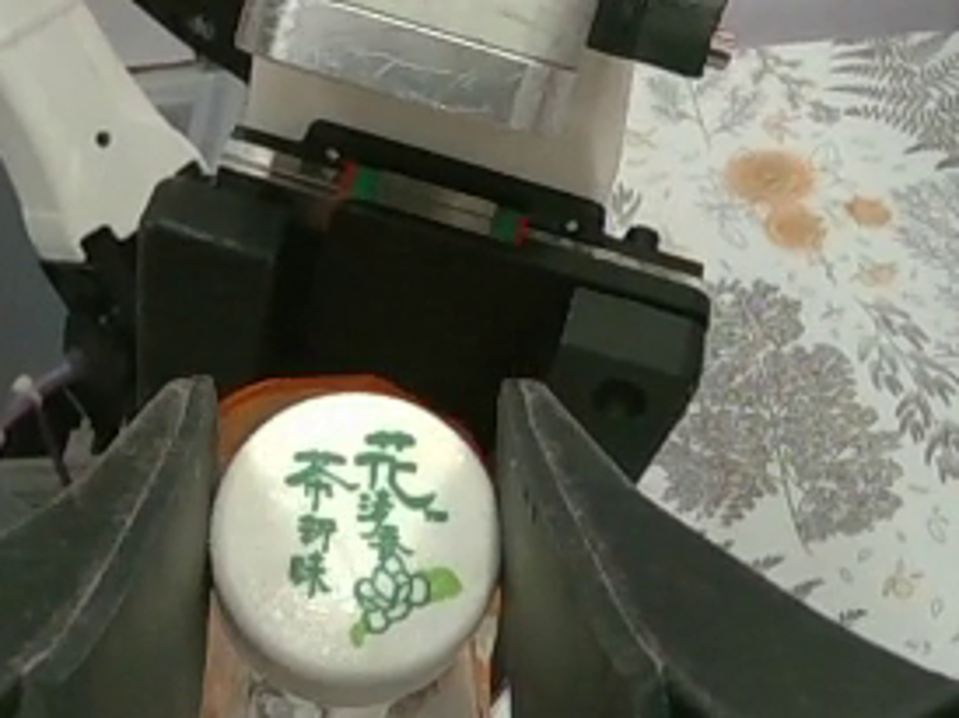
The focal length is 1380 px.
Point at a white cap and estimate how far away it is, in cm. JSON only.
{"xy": [355, 516], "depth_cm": 13.0}
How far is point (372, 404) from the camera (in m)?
0.139
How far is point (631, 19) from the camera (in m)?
0.170
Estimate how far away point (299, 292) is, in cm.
22.5
